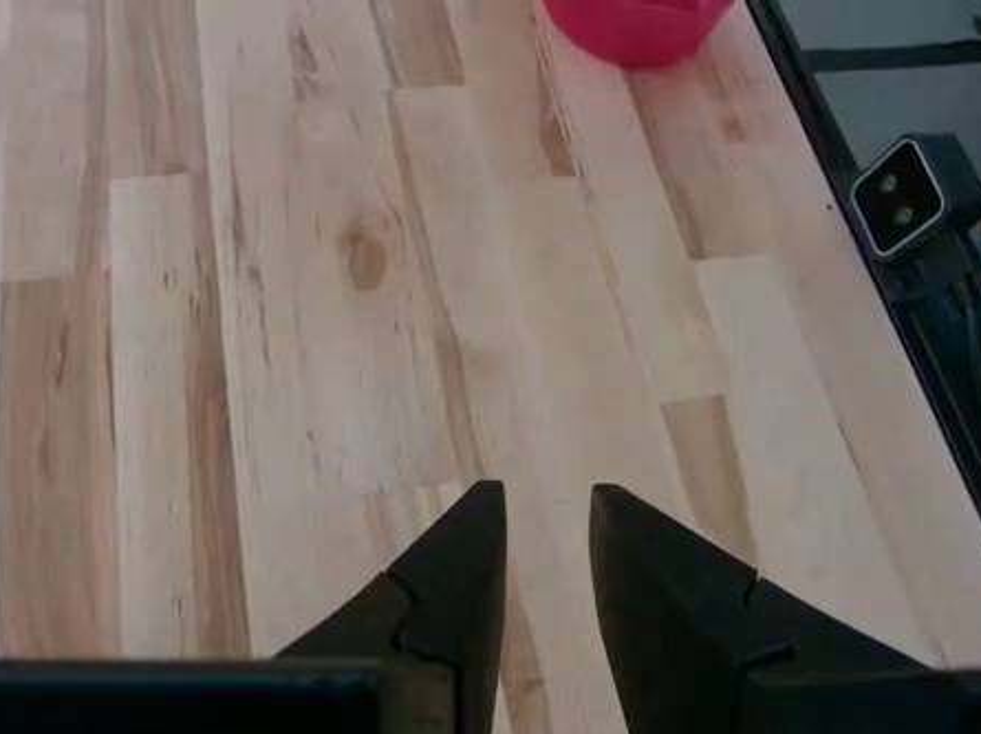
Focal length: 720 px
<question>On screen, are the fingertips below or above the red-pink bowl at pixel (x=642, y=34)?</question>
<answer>below</answer>
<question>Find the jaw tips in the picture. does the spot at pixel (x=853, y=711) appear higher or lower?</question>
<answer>lower</answer>
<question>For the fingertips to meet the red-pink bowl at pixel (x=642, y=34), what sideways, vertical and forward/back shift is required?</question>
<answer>72 mm right, then 114 mm up, then 333 mm forward</answer>
